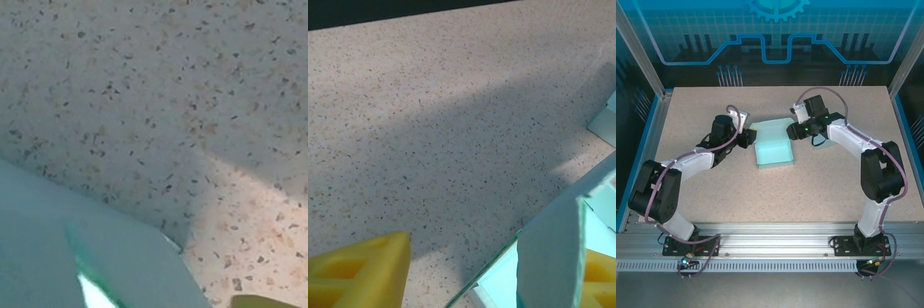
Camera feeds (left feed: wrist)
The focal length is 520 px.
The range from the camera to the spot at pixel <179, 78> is 213 mm.
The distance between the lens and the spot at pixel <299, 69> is 205 mm.
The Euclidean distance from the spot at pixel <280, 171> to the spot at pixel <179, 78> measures 55 mm.
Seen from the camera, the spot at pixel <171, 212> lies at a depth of 206 mm.
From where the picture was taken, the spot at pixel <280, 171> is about 201 mm away.
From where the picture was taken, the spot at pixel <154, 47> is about 217 mm away.
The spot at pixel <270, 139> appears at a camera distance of 204 mm.
